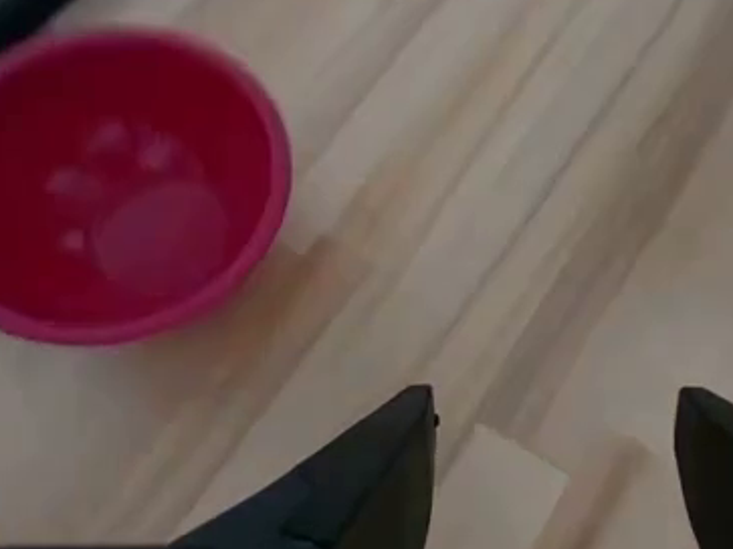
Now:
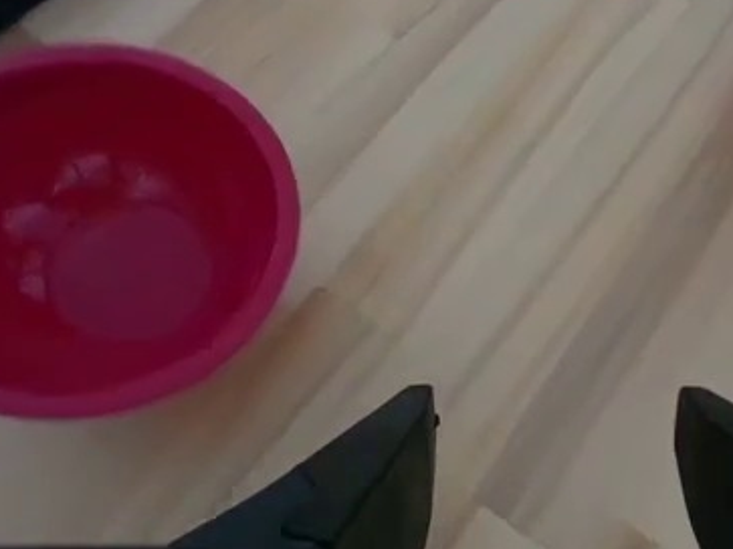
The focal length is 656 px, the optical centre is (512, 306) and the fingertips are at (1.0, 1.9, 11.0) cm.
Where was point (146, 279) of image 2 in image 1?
[168, 232]
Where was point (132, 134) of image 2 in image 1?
[150, 102]
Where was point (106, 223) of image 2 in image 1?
[130, 184]
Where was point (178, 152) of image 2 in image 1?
[188, 116]
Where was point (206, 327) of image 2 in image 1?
[218, 269]
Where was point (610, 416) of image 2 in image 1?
[600, 338]
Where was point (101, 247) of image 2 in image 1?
[129, 205]
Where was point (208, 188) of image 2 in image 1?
[216, 148]
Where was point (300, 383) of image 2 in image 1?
[310, 320]
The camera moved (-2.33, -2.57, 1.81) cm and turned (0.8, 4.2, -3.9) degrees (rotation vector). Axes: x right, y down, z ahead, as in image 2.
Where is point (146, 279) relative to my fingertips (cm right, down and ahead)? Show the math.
Same point in image 1: (168, 232)
Lens distortion: small
With the camera's turn undone = (168, 232) rotated by (-0.8, -4.2, 3.9) degrees = (111, 212)
Shift in y = 212 − 279 = -67 px
Pixels from centre = 212 − 306 = -94 px
Depth = (focal length × move down − pixels from centre × move ahead) / shift = (656 × (-2.57) − (-94) × 1.81) / (-67) = (-1685.92 − (-170.14)) / (-67) = -1515.78 / (-67) = 22.6 cm
Right of the camera = (x − centre x) × depth / focal length = (146 − 512) × 22.6 / 656 = -12.6 cm
Down from the camera = (y − centre y) × depth / focal length = (279 − 306) × 22.6 / 656 = -0.9 cm
Offset = (right, down, depth) − fingertips = (-12.6, -0.9, 22.6) − (1.0, 1.9, 11.0) = (-13.6, -2.8, 11.6) cm
Between the fingers? no
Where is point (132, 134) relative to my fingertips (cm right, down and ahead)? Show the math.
Same point in image 1: (150, 102)
Lens distortion: small
With the camera's turn undone = (150, 102) rotated by (-0.8, -4.2, 3.9) degrees = (102, 77)
Shift in y = 77 − 134 = -57 px
Pixels from centre = 77 − 306 = -229 px
Depth = (focal length × move down − pixels from centre × move ahead) / shift = (656 × (-2.57) − (-229) × 1.81) / (-57) = (-1685.92 − (-414.49)) / (-57) = -1271.43 / (-57) = 22.3 cm
Right of the camera ≈ -13.1 cm
Down from the camera ≈ -5.9 cm
Offset = (right, down, depth) − fingertips = (-13.1, -5.9, 22.3) − (1.0, 1.9, 11.0) = (-14.1, -7.8, 11.3) cm
Between the fingers? no
